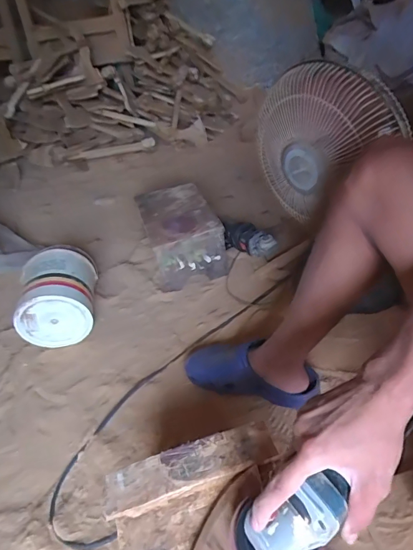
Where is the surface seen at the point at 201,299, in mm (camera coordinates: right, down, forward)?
(-13, 67, 1056)

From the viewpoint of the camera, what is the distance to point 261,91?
2.02 metres

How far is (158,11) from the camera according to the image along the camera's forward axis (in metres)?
1.61

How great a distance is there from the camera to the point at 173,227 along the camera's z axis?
1049 millimetres

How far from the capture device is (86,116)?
5.127 ft

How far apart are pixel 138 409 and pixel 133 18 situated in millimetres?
1467

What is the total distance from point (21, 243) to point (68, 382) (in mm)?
585

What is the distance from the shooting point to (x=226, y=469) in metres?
0.51

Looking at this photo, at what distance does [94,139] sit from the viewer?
161.6 centimetres

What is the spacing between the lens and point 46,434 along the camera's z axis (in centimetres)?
77.7

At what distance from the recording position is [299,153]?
0.74 m

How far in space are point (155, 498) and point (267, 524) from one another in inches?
7.76

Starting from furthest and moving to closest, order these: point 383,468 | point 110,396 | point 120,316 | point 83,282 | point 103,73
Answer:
point 103,73, point 120,316, point 83,282, point 110,396, point 383,468

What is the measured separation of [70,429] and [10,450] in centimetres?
11.7

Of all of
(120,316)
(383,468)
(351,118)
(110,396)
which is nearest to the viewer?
(383,468)

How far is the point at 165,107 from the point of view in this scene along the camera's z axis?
1.79 m

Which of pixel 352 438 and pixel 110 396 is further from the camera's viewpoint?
pixel 110 396

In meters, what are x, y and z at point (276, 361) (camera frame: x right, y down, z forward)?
(0.129, 0.160, 0.718)

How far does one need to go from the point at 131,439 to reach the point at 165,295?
415 mm

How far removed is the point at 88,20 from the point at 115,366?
48.54 inches

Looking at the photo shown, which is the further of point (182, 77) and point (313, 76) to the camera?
point (182, 77)

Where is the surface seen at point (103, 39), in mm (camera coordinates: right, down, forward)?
(-402, -922, 1520)
